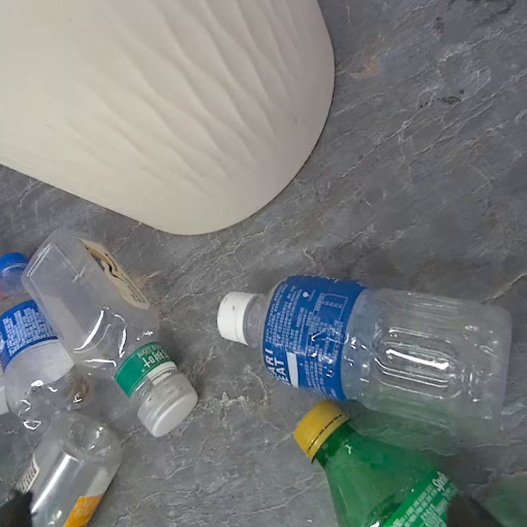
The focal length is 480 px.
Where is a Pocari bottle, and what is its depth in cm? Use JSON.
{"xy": [413, 354], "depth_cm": 23.2}
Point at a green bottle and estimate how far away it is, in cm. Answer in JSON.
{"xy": [389, 493], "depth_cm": 22.7}
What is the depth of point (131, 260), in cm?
41.4
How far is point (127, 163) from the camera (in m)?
0.259
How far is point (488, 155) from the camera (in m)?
0.298
